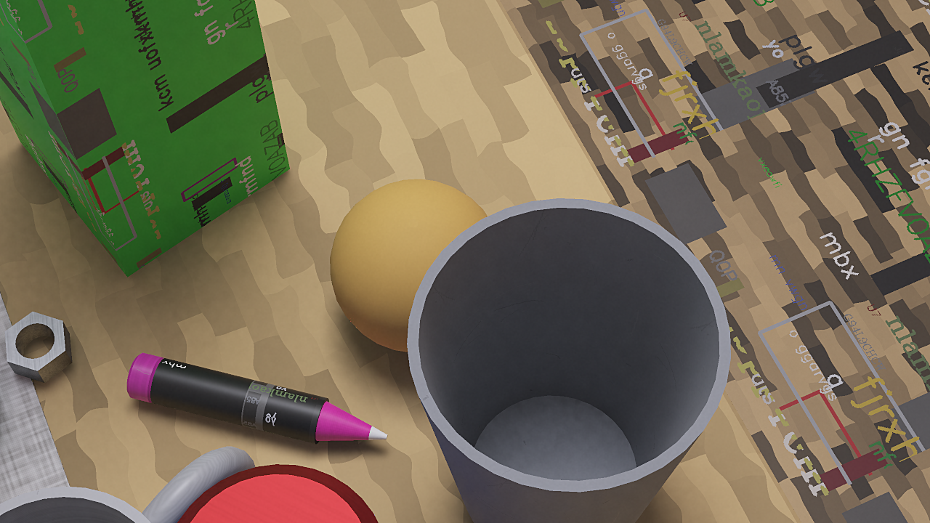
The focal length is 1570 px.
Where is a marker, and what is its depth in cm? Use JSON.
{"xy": [243, 402], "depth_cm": 50.7}
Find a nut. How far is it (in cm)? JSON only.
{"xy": [31, 332], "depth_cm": 52.8}
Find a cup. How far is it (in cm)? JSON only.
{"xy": [567, 360], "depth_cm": 50.0}
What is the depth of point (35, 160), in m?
0.56
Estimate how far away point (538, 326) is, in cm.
48.3
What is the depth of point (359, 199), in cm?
55.9
